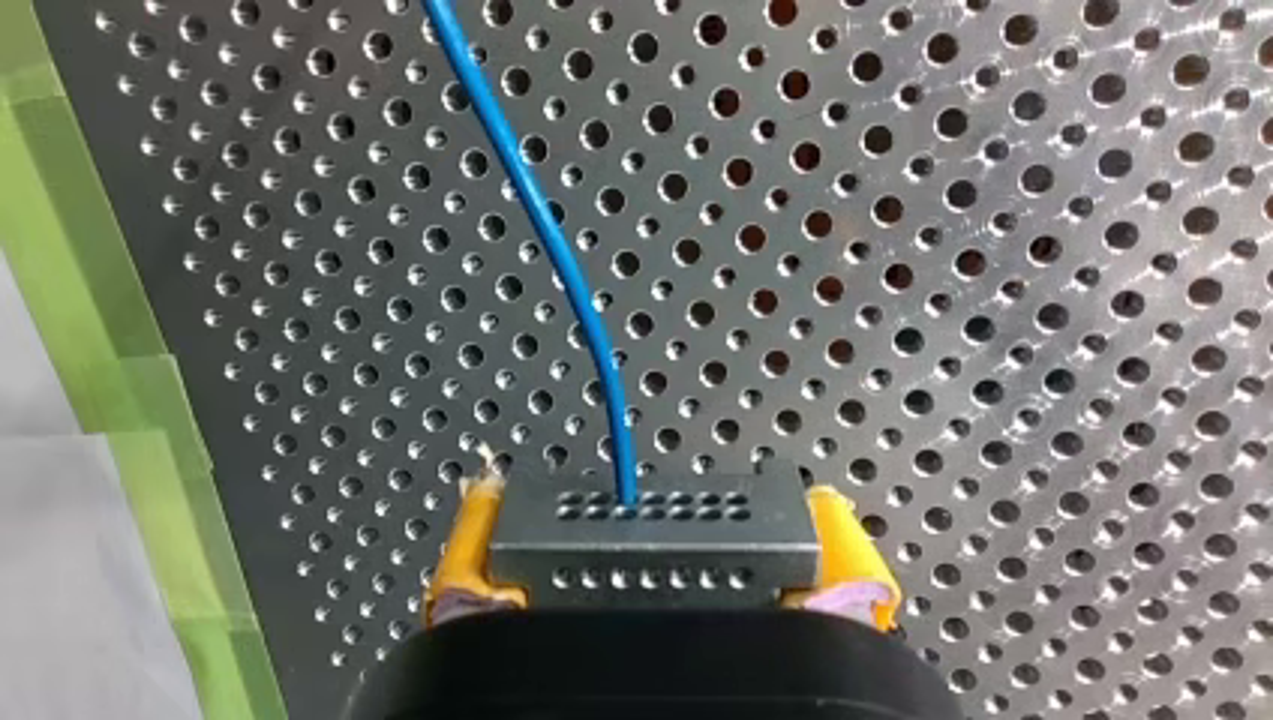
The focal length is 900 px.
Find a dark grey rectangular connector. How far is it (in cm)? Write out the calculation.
Location: (713, 544)
Opposite edges: (496, 537), (815, 537)
Size in the image = 815 − 496 = 319 px
True size ≈ 3.7 cm
Depth = focal length × true size ÷ size in the image = 900 × 3.7 ÷ 319 = 10.4 cm
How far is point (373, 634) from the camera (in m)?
0.351
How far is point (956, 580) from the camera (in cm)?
29.8
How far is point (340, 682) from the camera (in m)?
0.362
